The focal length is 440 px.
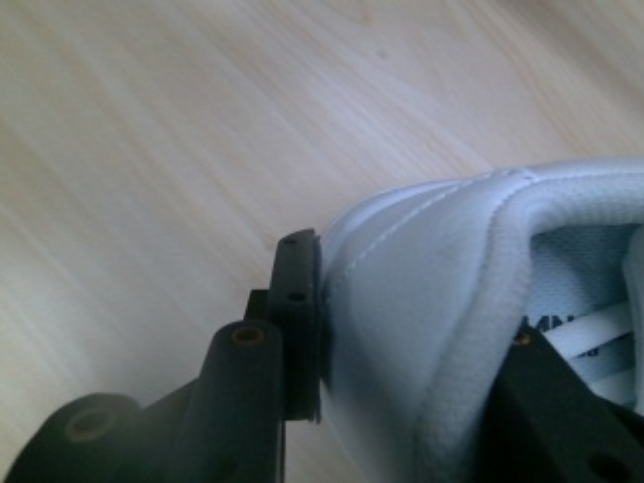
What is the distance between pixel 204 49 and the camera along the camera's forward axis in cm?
17.2

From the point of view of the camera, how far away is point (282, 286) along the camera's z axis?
0.087 meters

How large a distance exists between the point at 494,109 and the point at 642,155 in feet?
0.192

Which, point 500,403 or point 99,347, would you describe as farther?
point 99,347

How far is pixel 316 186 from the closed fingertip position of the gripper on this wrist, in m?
0.064

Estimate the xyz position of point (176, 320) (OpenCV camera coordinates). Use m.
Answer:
(-0.057, 0.031, 0.169)

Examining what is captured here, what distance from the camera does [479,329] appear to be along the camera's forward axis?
68mm

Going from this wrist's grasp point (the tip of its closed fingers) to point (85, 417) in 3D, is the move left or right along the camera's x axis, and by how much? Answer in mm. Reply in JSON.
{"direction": "left", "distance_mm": 39}

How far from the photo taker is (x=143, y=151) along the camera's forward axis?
17.1cm

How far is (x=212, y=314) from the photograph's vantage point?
16.9 cm

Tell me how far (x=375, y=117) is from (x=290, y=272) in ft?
0.325

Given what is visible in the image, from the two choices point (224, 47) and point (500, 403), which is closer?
point (500, 403)

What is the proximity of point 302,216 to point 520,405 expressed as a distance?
121 mm

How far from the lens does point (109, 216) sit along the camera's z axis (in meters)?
0.171

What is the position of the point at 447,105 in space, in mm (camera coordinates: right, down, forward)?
(48, -52, 169)

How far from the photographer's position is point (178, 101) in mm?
172

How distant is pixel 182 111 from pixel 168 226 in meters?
0.046

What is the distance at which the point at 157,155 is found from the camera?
171 millimetres

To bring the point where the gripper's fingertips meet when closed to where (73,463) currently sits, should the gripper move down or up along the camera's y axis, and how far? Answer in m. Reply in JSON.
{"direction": "down", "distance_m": 0.020}

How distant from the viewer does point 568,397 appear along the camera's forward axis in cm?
5.8

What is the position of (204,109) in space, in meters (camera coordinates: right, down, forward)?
(-0.046, -0.052, 0.171)

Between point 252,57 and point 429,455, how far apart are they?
155mm

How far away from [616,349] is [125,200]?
6.96 inches

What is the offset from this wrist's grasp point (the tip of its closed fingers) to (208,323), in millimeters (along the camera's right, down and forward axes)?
(-51, 25, 57)

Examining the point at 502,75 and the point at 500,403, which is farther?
the point at 502,75
